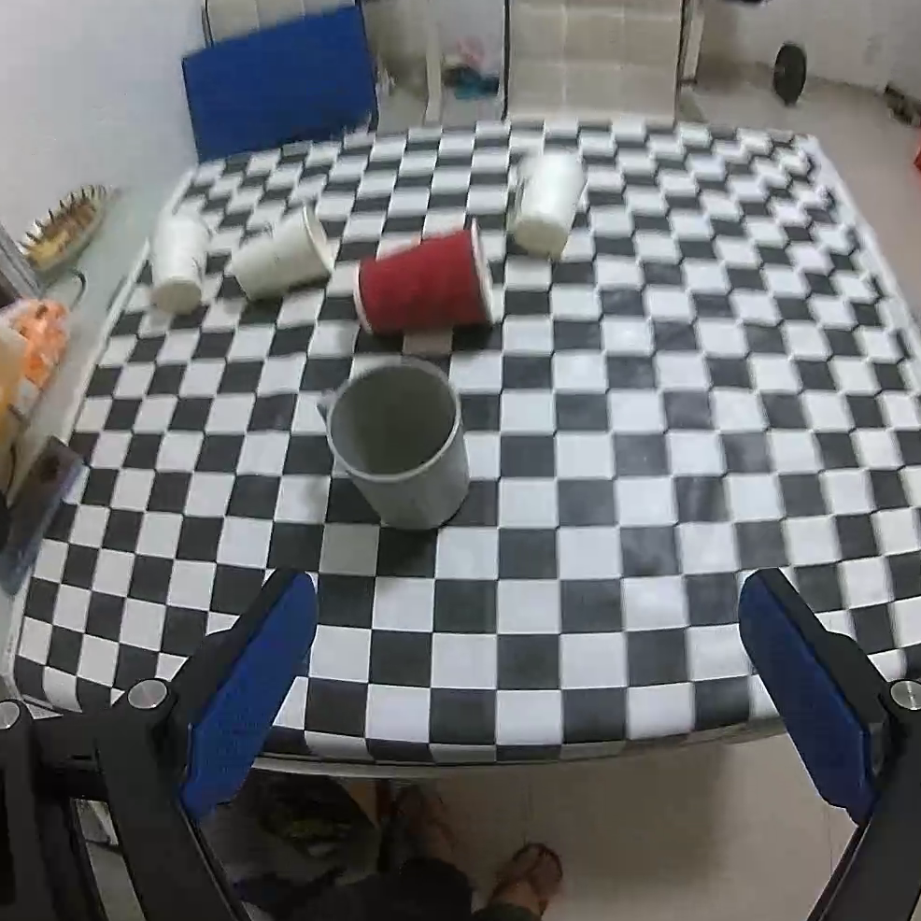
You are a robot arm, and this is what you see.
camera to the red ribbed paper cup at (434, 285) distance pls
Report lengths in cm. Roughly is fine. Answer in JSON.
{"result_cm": 45}
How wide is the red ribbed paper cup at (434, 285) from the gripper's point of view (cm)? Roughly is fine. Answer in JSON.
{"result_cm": 7}
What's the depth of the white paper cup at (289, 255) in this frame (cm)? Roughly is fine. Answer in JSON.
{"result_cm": 49}
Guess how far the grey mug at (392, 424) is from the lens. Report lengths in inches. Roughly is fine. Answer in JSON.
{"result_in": 15}
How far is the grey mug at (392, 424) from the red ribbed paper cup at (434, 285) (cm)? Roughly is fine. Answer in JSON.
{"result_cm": 13}
